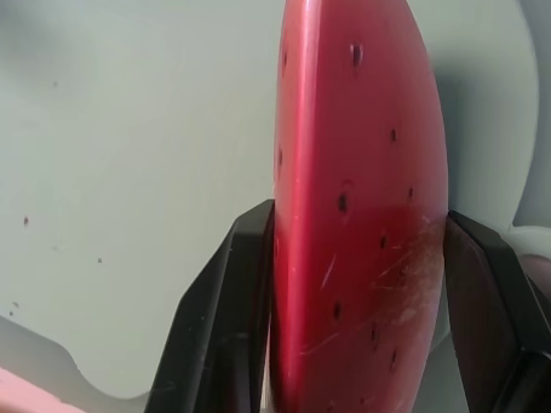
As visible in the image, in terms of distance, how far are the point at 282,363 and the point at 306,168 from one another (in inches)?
1.35

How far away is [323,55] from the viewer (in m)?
0.07

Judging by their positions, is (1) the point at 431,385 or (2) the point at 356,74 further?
(1) the point at 431,385

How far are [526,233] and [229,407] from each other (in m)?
0.10

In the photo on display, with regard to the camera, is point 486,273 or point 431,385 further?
point 431,385

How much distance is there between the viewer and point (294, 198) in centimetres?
7.5

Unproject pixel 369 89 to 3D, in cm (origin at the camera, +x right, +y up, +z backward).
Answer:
(1.6, 2.0, -8.1)

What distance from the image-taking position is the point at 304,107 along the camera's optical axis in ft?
0.24

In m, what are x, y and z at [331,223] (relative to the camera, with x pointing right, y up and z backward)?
(0.009, -0.003, -0.079)

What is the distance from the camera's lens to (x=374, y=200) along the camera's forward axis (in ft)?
0.28

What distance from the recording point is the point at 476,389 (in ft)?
0.31

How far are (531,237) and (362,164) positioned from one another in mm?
76

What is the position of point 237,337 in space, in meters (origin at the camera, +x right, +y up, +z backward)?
(-0.006, -0.021, -0.078)

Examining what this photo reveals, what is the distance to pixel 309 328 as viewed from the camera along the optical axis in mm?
81

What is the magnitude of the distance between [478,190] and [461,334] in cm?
4.9

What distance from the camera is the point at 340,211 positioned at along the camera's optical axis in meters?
0.08

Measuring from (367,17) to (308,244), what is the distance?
0.04 meters

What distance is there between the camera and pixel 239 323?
0.08m

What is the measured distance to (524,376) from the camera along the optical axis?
79 mm

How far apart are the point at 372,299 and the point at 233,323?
0.03m

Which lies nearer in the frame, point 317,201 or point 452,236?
point 317,201
